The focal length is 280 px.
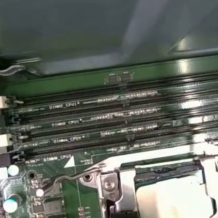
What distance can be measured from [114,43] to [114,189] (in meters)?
0.082

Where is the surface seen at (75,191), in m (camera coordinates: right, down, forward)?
(-0.020, 0.049, 0.163)

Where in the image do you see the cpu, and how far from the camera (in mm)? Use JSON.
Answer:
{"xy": [176, 209], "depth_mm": 159}

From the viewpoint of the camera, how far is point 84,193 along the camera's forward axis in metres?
0.164

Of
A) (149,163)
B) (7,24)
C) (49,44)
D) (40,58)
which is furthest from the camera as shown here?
(149,163)

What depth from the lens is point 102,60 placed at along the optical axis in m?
0.163

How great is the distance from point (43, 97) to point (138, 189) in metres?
0.077

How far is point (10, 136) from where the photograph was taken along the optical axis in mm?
147

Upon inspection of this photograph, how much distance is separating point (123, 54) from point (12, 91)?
6.9 cm

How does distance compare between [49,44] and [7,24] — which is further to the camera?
[49,44]

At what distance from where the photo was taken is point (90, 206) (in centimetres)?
16.3

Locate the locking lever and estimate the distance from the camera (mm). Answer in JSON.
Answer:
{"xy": [52, 184], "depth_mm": 155}

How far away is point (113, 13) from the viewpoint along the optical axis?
96mm

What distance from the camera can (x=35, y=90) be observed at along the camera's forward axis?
0.164 m

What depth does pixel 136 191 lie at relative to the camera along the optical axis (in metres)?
0.159

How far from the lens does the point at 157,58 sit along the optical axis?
6.63 inches

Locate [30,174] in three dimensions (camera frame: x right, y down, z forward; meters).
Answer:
(-0.046, 0.039, 0.162)

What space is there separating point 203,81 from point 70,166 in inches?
3.78
